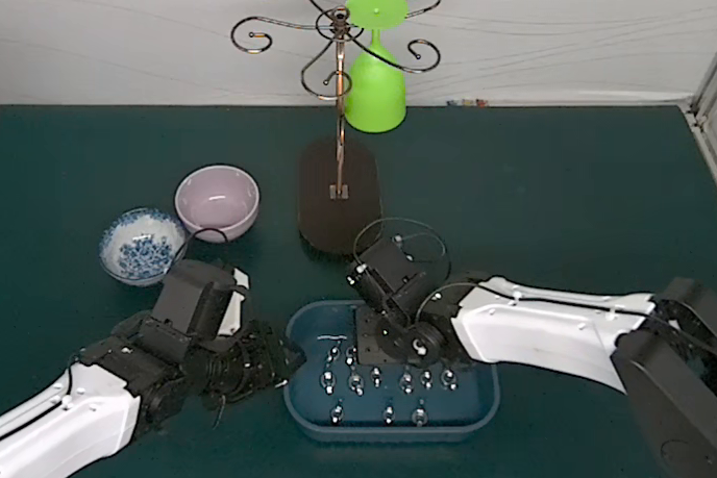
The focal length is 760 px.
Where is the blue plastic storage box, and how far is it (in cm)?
(336, 393), 91.2 cm
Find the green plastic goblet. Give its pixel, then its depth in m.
(375, 84), 0.947 m
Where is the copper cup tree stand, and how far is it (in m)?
(342, 176), 1.078 m
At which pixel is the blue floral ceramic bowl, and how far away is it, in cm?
(144, 246), 105.1 cm
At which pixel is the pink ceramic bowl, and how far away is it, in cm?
(215, 202), 107.0 cm
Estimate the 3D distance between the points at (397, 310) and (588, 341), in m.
0.236
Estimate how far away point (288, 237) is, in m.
1.099
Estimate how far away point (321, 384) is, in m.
0.928
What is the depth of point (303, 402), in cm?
91.5
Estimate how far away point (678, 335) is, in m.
0.563
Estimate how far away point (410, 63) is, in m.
0.833
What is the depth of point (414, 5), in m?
0.890
